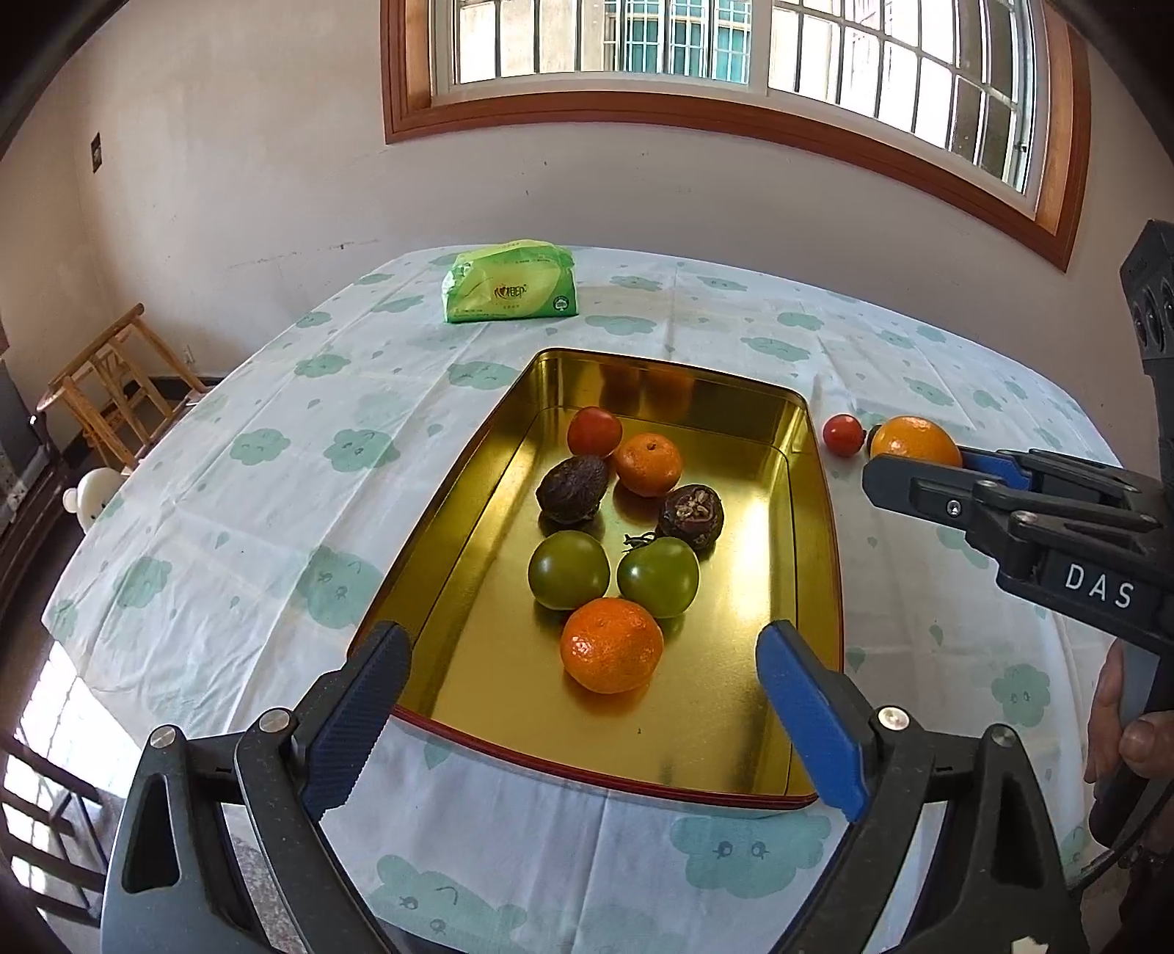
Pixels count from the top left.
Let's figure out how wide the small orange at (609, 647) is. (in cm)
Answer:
4.0 centimeters
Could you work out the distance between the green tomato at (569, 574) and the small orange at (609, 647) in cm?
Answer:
3.9 centimeters
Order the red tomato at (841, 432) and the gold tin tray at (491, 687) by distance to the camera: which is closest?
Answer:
The gold tin tray
